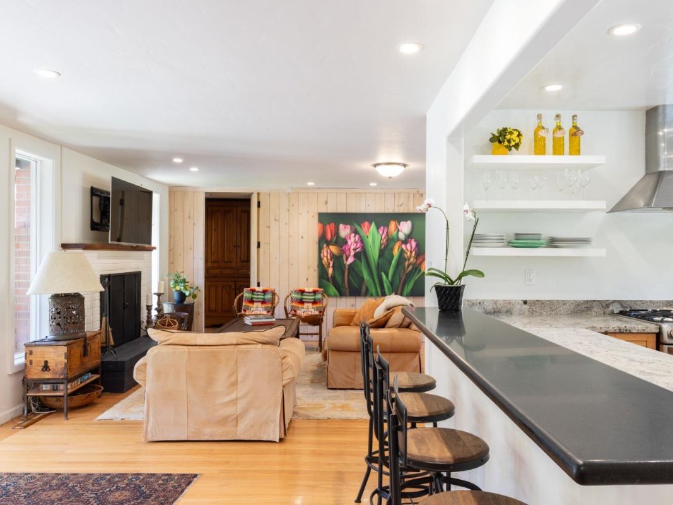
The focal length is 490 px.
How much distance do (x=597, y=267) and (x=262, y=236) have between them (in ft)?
18.2

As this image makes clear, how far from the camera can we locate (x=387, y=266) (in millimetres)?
8067

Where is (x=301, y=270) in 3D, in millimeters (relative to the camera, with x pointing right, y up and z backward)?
(-577, -299, -8167)

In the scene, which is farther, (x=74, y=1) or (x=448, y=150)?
(x=448, y=150)

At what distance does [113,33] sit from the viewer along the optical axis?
2.41 meters

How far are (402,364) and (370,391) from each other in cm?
283

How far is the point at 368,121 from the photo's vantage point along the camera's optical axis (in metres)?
4.01

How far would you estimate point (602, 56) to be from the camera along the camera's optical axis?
2642 mm

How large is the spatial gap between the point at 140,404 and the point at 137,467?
1.43m

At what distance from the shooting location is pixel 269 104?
3573 millimetres

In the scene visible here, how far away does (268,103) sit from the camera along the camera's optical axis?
354 centimetres

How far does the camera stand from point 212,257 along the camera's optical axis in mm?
9315

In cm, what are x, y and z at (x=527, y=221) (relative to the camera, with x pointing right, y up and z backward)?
(142, 23, -363)

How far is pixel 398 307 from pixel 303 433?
167 centimetres

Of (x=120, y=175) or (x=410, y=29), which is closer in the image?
(x=410, y=29)

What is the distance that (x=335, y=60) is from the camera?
8.95 ft

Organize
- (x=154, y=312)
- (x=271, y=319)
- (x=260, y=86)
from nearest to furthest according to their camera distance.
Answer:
(x=260, y=86) → (x=271, y=319) → (x=154, y=312)

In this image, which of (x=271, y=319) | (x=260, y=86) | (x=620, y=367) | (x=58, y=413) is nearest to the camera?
(x=620, y=367)

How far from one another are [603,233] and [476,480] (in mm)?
2290

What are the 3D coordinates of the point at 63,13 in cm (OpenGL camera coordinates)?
(-123, 107, -221)

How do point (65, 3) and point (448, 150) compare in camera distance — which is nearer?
point (65, 3)

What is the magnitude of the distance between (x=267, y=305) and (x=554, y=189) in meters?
4.54

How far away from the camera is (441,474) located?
6.22 feet
